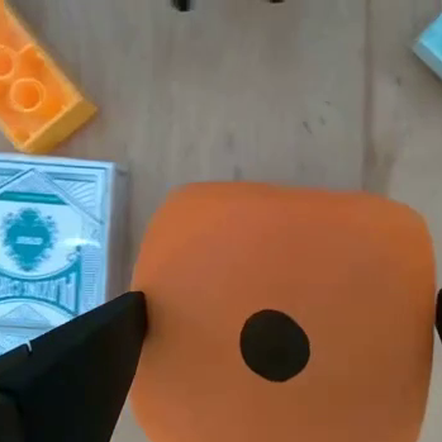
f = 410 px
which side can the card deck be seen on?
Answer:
left
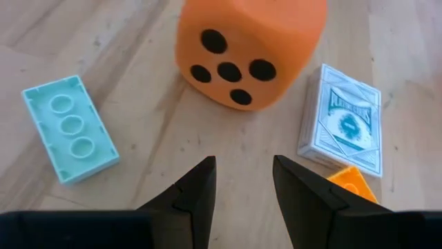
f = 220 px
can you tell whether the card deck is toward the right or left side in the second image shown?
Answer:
right
